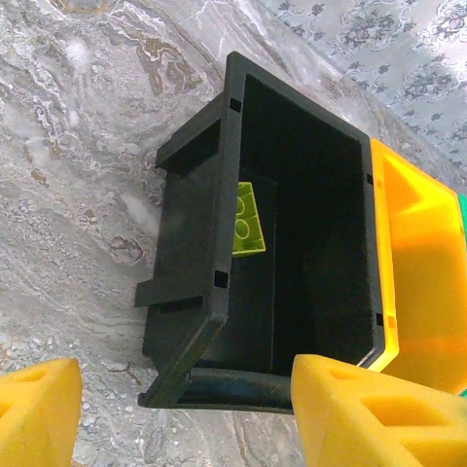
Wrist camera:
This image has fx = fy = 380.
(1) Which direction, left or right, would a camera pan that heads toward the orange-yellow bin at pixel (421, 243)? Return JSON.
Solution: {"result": "right"}
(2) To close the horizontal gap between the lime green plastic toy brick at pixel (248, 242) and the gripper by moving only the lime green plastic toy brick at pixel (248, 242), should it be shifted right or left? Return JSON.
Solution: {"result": "left"}
